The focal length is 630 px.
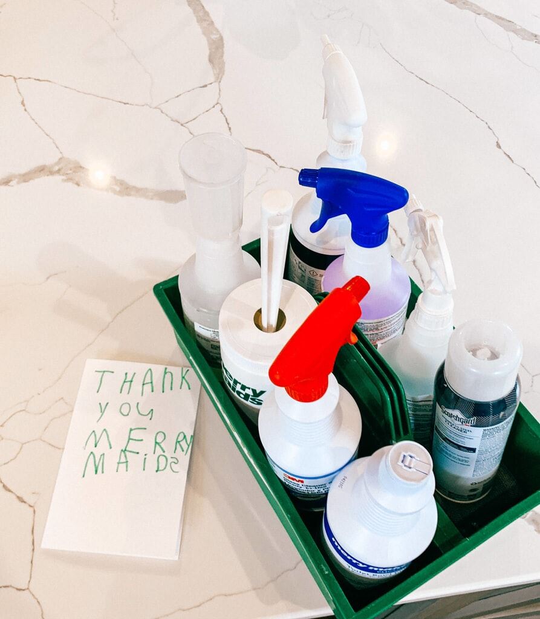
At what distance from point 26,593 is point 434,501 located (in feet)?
1.16

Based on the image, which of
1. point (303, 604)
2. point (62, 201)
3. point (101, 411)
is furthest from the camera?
point (62, 201)

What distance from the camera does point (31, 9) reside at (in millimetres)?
974

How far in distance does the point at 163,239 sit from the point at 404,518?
1.57 feet

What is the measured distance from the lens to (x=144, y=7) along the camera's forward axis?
0.97m

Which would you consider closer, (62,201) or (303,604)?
(303,604)

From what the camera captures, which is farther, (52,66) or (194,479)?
(52,66)

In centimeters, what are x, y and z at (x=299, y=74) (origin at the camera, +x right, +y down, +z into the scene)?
(4, -33, 89)

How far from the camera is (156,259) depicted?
737 mm

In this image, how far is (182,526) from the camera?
1.82 feet

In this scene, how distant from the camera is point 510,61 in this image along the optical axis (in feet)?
2.97

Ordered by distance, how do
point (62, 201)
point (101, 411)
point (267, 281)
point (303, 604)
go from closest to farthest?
point (267, 281)
point (303, 604)
point (101, 411)
point (62, 201)

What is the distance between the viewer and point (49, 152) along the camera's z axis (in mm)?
822

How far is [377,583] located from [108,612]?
230 millimetres

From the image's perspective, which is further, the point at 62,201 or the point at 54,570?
the point at 62,201

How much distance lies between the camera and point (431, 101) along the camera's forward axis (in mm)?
862

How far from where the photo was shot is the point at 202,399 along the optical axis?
0.63 meters

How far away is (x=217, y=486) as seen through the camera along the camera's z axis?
22.7 inches

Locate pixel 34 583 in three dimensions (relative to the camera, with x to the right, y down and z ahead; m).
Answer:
(-0.20, 0.23, 0.53)

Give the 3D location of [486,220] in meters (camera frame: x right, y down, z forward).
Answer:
(0.26, -0.11, 0.76)

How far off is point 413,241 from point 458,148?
1.38 ft

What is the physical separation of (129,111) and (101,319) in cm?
33

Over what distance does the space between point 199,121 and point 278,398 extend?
1.80 ft
